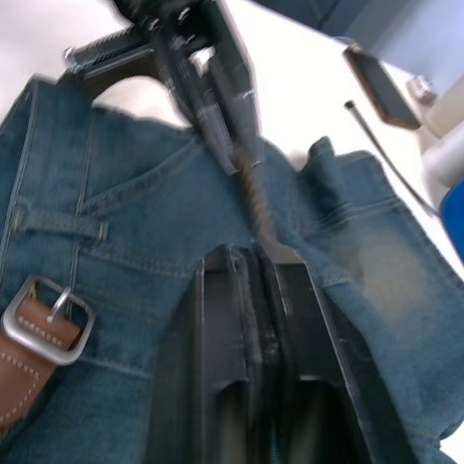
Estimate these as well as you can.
(1) I'd like the distance from the camera to the silver buckle.
A. 17.4 centimetres B. 11.2 centimetres C. 4.6 centimetres D. 7.2 centimetres
Solution: A
(2) Is the silver buckle small enough across to fit a 7.5 centimetres opening?
A. No B. Yes
Solution: B
